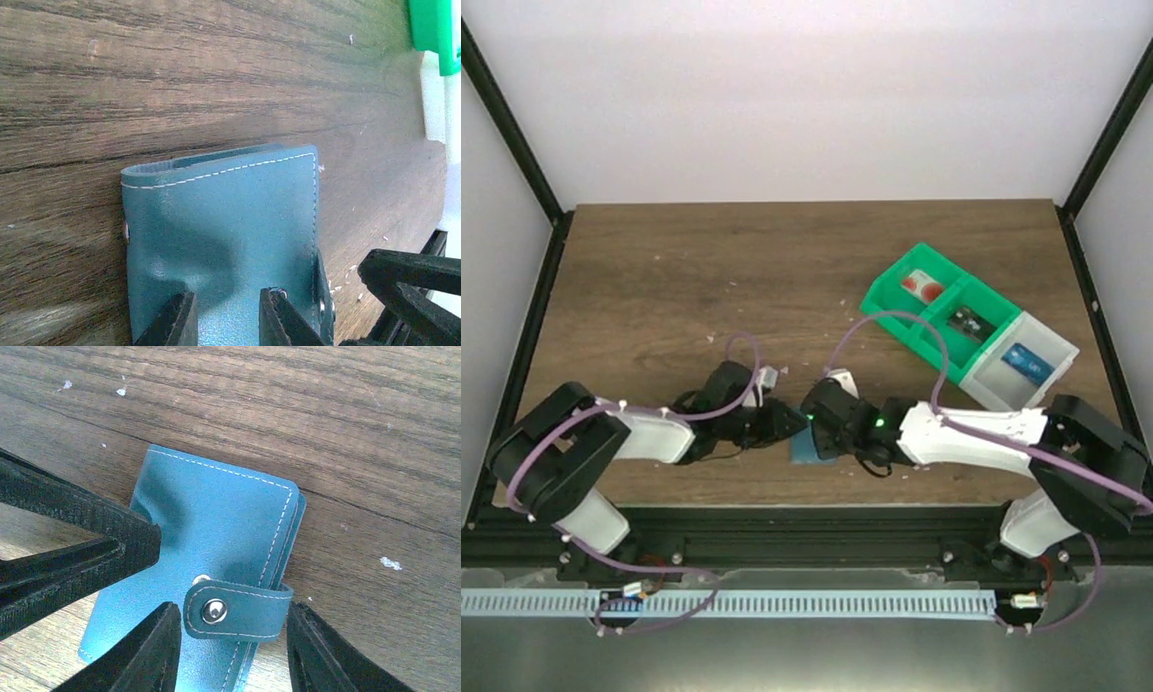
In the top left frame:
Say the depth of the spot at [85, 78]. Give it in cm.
7.8 centimeters
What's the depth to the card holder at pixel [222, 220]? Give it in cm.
9.4 centimeters
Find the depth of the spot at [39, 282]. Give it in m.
0.072 meters
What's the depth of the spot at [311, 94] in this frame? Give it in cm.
16.5 centimeters
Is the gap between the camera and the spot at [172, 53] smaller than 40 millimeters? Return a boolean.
false
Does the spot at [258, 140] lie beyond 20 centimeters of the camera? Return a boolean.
false
